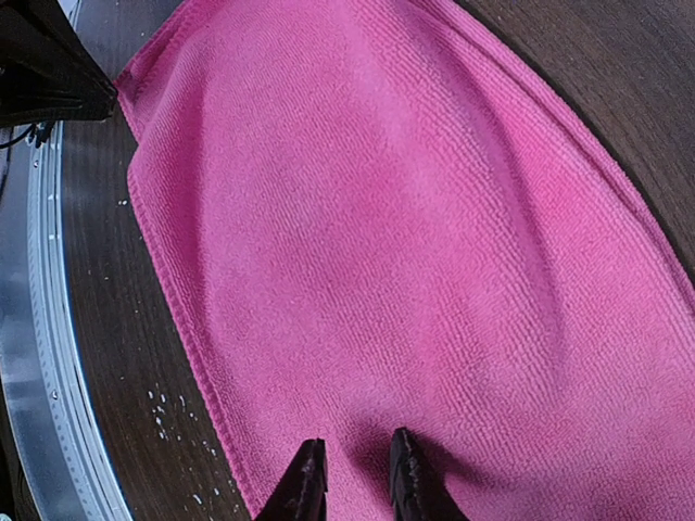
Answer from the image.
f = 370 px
Q: How far into the scene is pixel column 378, row 32, counting from the camera?
[A] 0.05 metres [B] 0.09 metres [C] 0.03 metres [D] 0.17 metres
A: B
Q: Tell me the distance between the camera and pixel column 212, row 281.
[A] 0.13 metres [B] 0.80 metres [C] 0.43 metres [D] 0.24 metres
A: A
Q: From the camera, how far is pixel column 212, row 155?
[A] 0.23 metres [B] 0.13 metres [C] 0.08 metres [D] 0.04 metres
A: B
Q: Please tell me the depth of pixel column 240, row 395 as seen from the camera.
[A] 0.17 metres [B] 0.12 metres
A: B
Q: Based on this photo, what's the distance between pixel column 455, row 464 and pixel column 240, row 395?
[A] 0.13 metres [B] 0.07 metres
A: B
